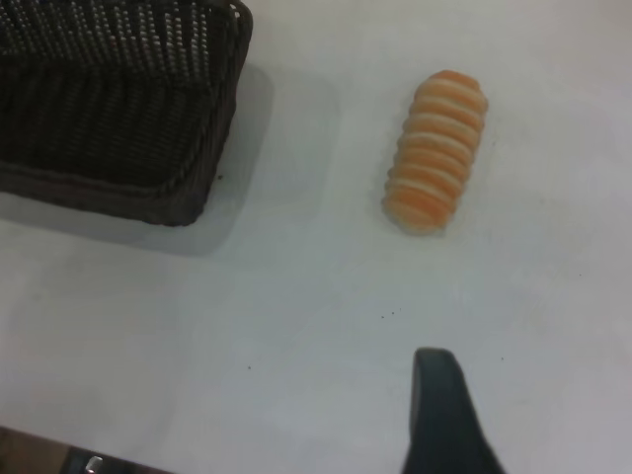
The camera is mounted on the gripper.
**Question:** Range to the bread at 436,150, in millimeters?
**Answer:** Somewhere near 480 mm.

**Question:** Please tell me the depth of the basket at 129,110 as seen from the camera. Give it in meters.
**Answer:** About 0.566 m.

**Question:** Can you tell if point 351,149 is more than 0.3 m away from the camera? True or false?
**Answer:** true

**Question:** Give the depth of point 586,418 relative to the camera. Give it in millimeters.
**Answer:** It's 433 mm away.

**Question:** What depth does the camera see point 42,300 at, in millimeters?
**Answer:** Maybe 509 mm.

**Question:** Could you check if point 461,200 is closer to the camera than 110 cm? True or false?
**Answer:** true

